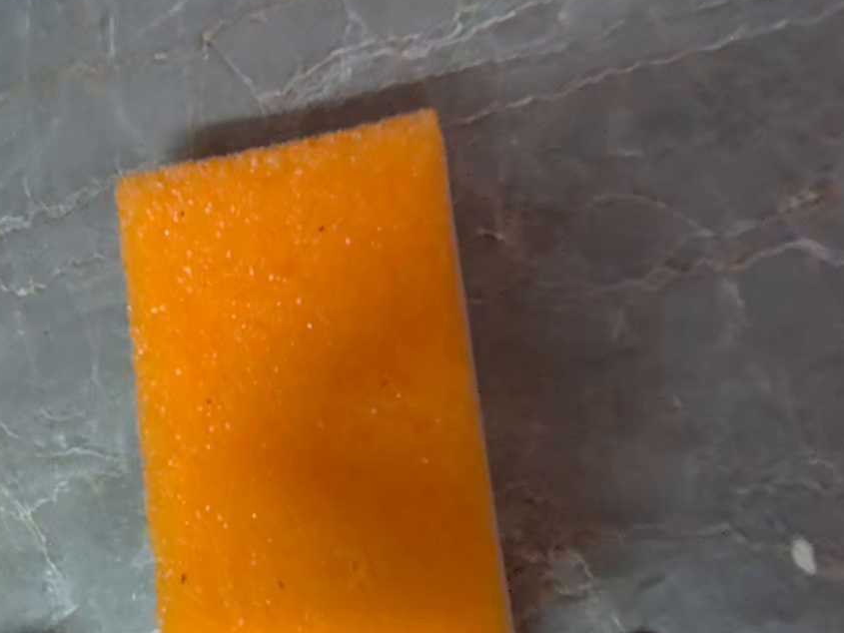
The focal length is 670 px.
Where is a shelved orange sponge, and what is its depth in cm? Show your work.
Position in the image: (336, 619)
Endpoints: (145, 486), (484, 445)
Apparent span = √((484 - 145)² + (486 - 445)²) = 341 px
True span ≈ 6.7 cm
Depth = focal length · true span / apparent span = 670 · 6.7 / 341 = 13.2 cm
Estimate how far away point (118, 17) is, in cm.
16.9
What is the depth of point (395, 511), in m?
0.126
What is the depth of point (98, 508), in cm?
16.0
